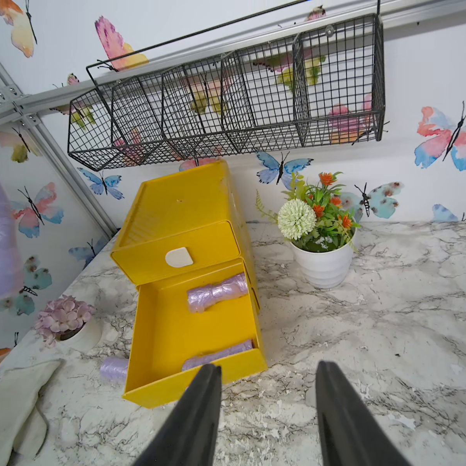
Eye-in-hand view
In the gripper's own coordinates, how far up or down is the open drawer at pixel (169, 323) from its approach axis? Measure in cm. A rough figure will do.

down 25

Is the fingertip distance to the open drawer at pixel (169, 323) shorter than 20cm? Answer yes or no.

No

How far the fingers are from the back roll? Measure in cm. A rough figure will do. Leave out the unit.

35

